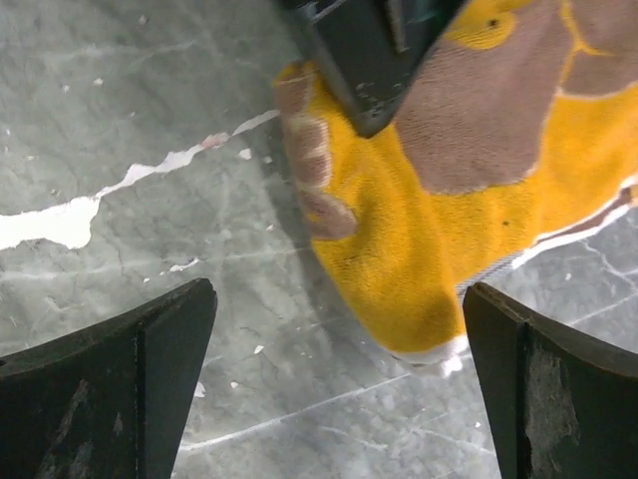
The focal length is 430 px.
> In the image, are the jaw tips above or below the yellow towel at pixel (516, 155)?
below
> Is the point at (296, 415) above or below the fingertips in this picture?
below
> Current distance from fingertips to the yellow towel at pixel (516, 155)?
around 0.107 m
